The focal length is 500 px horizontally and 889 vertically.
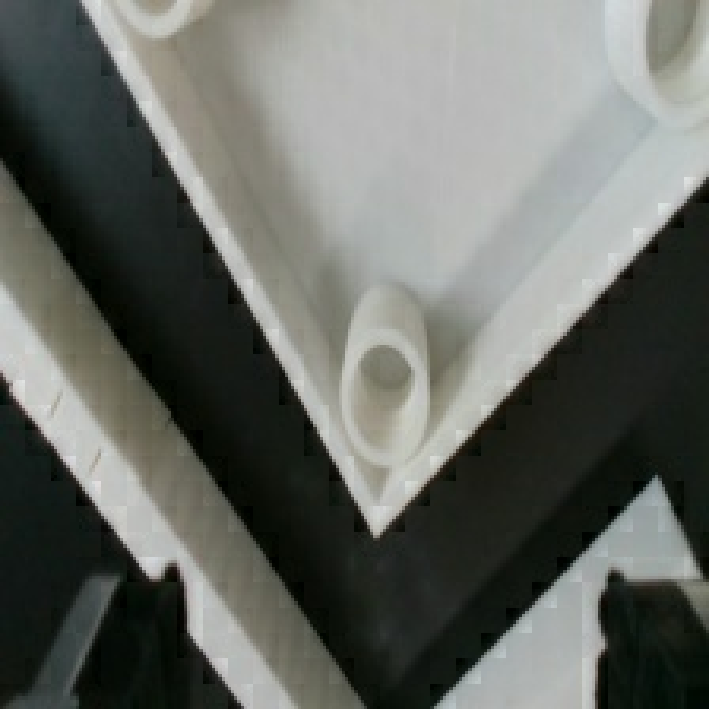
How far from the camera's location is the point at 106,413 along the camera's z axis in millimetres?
199

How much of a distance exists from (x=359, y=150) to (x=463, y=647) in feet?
0.469

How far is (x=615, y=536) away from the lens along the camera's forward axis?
8.39 inches

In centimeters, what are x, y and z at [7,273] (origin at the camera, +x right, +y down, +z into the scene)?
(-13.1, -1.6, 18.6)

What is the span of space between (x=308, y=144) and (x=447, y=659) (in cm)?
15.3

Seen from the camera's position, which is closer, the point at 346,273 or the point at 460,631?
the point at 346,273

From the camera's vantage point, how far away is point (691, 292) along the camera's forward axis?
0.188 meters

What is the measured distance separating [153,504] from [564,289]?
0.533ft

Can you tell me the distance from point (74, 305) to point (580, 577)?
0.223 m

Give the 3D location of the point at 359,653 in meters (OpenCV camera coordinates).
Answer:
(0.000, 0.085, 0.248)

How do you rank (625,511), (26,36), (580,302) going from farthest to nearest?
(625,511)
(26,36)
(580,302)

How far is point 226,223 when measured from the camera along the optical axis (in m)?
0.171

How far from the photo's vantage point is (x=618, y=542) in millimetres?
213

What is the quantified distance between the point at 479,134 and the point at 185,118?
10.3 centimetres

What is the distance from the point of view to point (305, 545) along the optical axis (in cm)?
23.5

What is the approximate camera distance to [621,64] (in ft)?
0.521

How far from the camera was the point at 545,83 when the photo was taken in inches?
6.82

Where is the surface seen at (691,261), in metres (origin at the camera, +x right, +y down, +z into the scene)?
(0.122, -0.018, 0.185)

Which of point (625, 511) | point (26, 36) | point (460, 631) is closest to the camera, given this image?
point (26, 36)

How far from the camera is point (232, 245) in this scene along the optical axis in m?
0.172

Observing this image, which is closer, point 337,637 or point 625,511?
point 625,511

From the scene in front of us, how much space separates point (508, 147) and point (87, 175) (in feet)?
0.530
